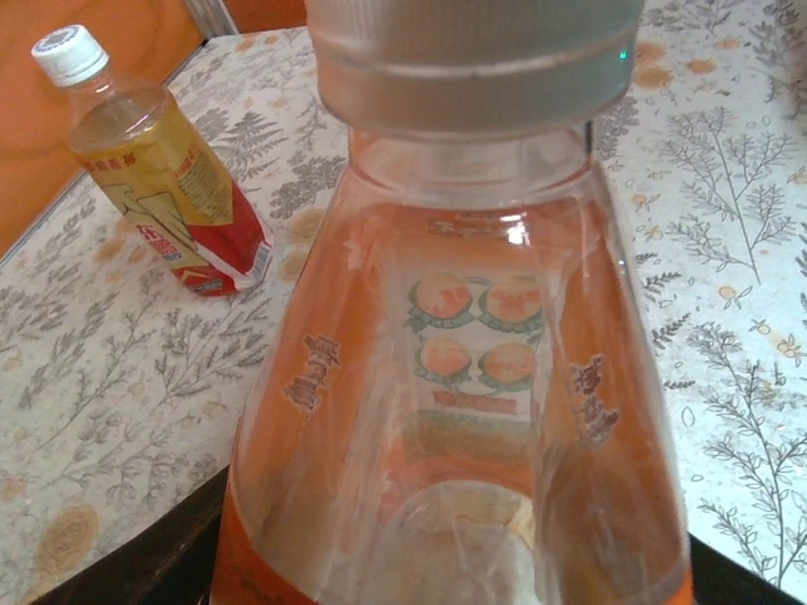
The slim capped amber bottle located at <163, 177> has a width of 7 centimeters.
